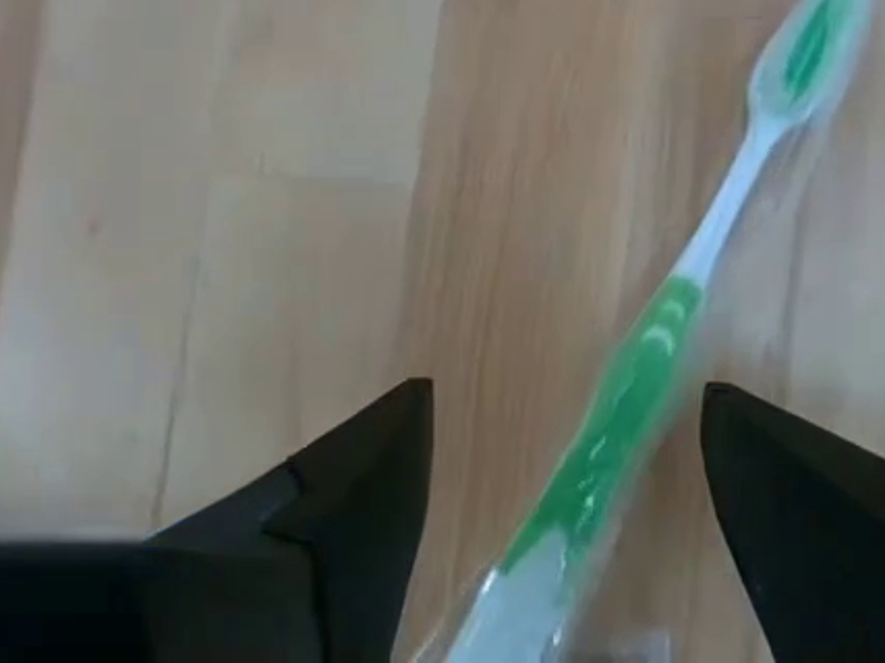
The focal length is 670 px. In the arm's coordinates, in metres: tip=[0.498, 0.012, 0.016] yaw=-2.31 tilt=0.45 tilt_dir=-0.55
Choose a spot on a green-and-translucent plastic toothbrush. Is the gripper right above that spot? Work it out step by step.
Green-and-translucent plastic toothbrush: at (631, 386)
Going straight down, the gripper lands at: (570, 396)
Gap right in the picture ~ 0.012 m
Gap up in the picture ~ 0.002 m
Picture right, in the arm's axes = (cos(yaw), sin(yaw)) = (cos(-2.31), sin(-2.31)) = (-0.674, -0.739)
Picture up, in the arm's axes = (-sin(yaw), cos(yaw)) = (0.739, -0.674)
Move = gap right * picture right + gap up * picture up = 0.012 * (-0.674, -0.739) + 0.002 * (0.739, -0.674) = (-0.007, -0.010) m
Goal = tip + move = (0.498, 0.012) + (-0.007, -0.010) = (0.491, 0.002) m
Length of the move = sqrt((-0.007)**2 + (-0.010)**2) = 0.012 m
Lined up (within 0.02 m)? 0.012 < 0.02, so yes
